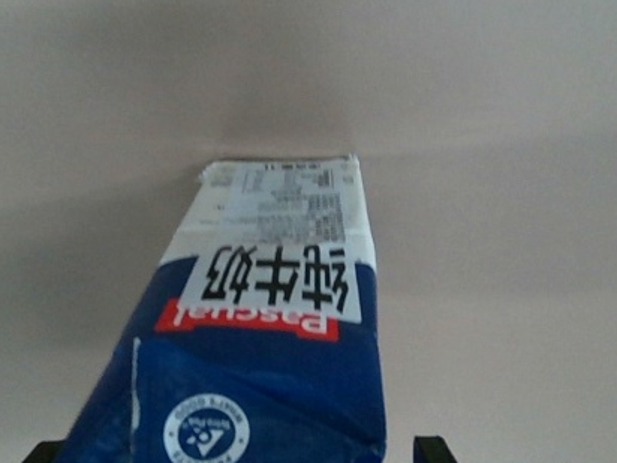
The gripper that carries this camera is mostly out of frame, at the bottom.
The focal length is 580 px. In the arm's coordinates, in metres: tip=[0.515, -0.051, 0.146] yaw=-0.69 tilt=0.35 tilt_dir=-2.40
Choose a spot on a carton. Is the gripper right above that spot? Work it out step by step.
Carton: at (255, 402)
Going straight down, the gripper lands at: (270, 220)
Offset right in the picture: about 0.006 m (as if seen from straight overhead; perspective puts the point's pixel left of the landing spot)
Offset up in the picture: about 0.036 m (as if seen from straight overhead; perspective puts the point's pixel below the landing spot)
Picture right, in the arm's axes = (cos(yaw), sin(yaw)) = (cos(-0.69), sin(-0.69)) = (0.771, -0.637)
Picture up, in the arm's axes = (-sin(yaw), cos(yaw)) = (0.637, 0.771)
Move = offset right * picture right + offset up * picture up = 0.006 * (0.771, -0.637) + 0.036 * (0.637, 0.771) = (0.028, 0.024) m
New position = tip + move = (0.515, -0.051) + (0.028, 0.024) = (0.543, -0.027) m
Distance to move = sqrt(0.028^2 + 0.024^2) = 0.037 m
Lined up (within 0.02 m)? 0.037 >= 0.02, so no
